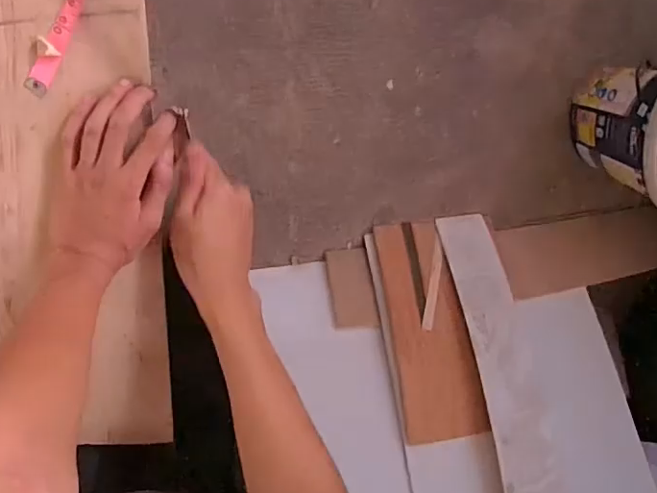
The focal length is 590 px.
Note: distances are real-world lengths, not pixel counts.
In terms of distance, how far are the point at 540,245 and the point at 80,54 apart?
117.9 centimetres

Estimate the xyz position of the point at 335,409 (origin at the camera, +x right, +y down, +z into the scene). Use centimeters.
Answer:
(3.1, 34.1, 121.7)

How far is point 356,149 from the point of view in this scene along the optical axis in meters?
1.35

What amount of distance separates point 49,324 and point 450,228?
1181mm

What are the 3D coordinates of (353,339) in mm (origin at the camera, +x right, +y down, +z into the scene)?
(61, 205, 1303)

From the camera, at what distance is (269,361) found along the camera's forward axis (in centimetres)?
46.5

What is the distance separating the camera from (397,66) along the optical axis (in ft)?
4.39

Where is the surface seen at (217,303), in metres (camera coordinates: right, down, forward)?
(-0.087, 0.046, 0.468)

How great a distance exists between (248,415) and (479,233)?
106.4cm

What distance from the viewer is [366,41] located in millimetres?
1312

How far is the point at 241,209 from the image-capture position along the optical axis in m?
0.48

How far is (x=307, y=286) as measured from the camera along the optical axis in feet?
4.49

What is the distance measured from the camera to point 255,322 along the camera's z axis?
0.48 metres

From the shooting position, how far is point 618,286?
4.583ft

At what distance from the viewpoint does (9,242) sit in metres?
0.47
